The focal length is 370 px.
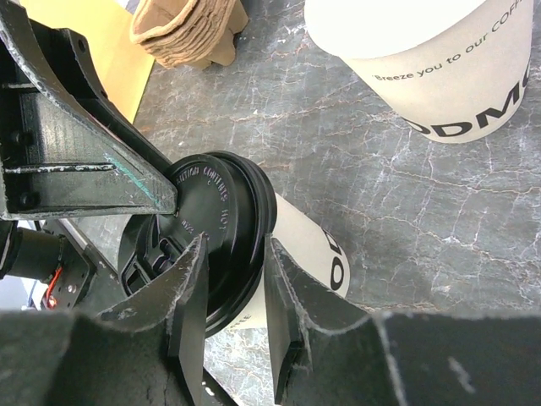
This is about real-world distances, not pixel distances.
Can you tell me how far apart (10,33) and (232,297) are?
14.8cm

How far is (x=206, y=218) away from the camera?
6.34 inches

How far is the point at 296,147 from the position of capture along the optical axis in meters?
0.299

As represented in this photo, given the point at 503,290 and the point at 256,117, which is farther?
the point at 256,117

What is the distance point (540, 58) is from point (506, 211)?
0.293 feet

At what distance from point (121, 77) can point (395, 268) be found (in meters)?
0.426

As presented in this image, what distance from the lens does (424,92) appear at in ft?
0.553

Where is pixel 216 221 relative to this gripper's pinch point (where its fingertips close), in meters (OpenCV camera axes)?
(-0.010, -0.009, 0.008)

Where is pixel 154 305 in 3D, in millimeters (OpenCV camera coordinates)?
(-26, 23, 79)

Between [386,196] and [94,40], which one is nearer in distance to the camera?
[386,196]

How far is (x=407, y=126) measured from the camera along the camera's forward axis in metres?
0.248

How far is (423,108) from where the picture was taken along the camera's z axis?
0.604 ft

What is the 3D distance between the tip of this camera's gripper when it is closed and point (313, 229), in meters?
0.065

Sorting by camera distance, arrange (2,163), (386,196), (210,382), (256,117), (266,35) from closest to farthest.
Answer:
(2,163) → (386,196) → (210,382) → (256,117) → (266,35)

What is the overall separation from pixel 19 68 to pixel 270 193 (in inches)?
5.20

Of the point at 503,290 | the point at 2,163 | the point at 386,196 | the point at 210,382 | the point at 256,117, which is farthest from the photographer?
the point at 256,117

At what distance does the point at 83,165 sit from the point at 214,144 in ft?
0.671

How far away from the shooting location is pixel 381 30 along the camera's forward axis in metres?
0.143

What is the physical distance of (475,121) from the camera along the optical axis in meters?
0.197

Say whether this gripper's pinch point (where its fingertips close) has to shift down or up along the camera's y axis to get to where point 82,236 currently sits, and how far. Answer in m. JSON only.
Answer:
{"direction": "down", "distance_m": 0.028}

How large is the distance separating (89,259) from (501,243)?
424 mm

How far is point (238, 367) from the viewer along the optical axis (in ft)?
0.875

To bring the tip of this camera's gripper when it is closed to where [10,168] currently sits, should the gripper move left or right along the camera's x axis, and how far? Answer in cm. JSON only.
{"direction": "left", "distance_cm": 10.8}

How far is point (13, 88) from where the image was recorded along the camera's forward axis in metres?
0.159

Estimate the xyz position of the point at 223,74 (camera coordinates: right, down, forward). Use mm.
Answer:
(-51, -139, 393)

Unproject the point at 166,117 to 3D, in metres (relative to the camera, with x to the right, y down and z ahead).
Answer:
(-0.127, -0.105, 0.439)

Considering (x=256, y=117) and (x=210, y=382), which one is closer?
(x=210, y=382)
